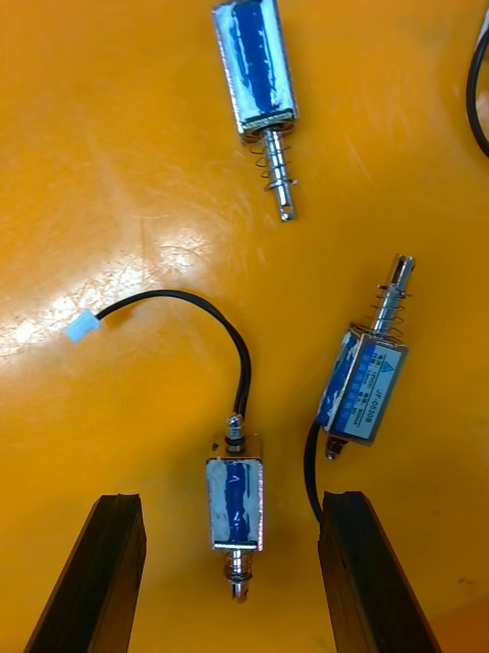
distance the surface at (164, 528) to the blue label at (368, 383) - 81 mm.
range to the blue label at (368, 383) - 108 mm.
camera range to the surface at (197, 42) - 109 mm.
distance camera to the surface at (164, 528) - 129 mm.
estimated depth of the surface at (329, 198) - 114 mm.
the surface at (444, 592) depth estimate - 132 mm.
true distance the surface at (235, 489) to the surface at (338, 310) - 59 mm.
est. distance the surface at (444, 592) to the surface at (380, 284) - 106 mm.
